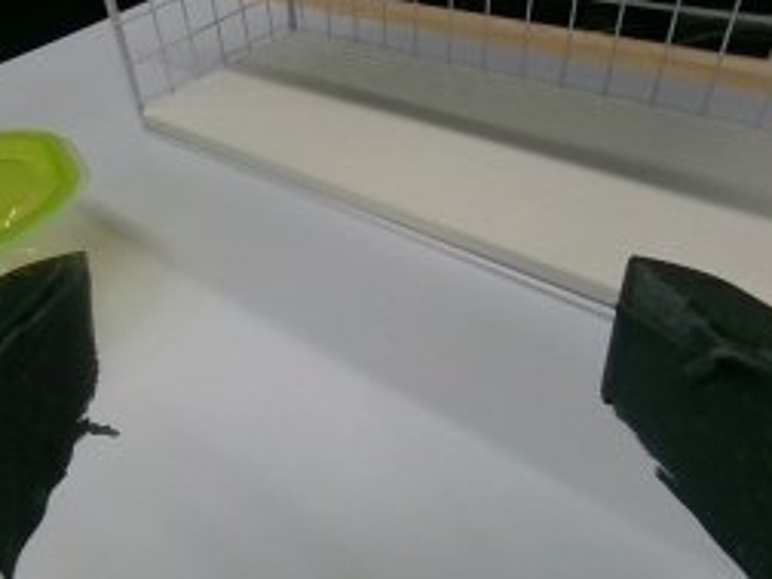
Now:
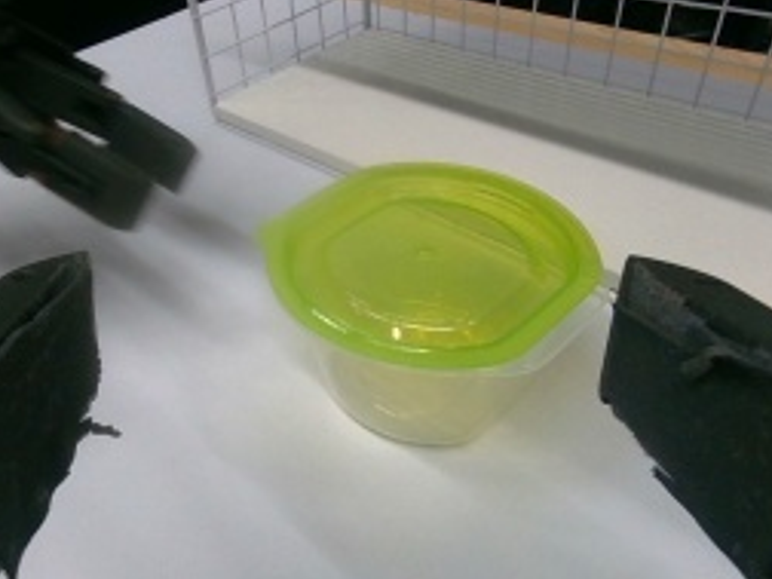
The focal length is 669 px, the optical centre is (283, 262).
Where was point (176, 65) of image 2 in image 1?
[99, 74]
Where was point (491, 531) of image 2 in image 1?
[440, 519]
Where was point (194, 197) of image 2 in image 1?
[127, 208]
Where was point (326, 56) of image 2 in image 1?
[252, 59]
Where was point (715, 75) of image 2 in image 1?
[620, 65]
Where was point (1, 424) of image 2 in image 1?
on the gripper
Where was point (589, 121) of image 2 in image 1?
[509, 114]
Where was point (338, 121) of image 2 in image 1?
[267, 124]
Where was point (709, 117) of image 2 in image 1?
[618, 106]
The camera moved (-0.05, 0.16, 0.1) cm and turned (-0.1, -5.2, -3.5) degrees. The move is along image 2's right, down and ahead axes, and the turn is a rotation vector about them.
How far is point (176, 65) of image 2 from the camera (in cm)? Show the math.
In image 1: (99, 74)
Lens distortion: small
Without the rotation = (99, 74) rotated by (0.1, 5.2, 3.5) degrees = (174, 68)
Disparity in y = 68 - 65 = 3 px, too small to triangulate
Depth ~ 53.1 cm
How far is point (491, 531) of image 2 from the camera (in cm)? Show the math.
In image 1: (440, 519)
Lens distortion: small
Without the rotation = (440, 519) rotated by (0.1, 5.2, 3.5) degrees = (489, 535)
Disparity in y = 535 - 531 = 4 px, too small to triangulate
Depth ~ 20.8 cm
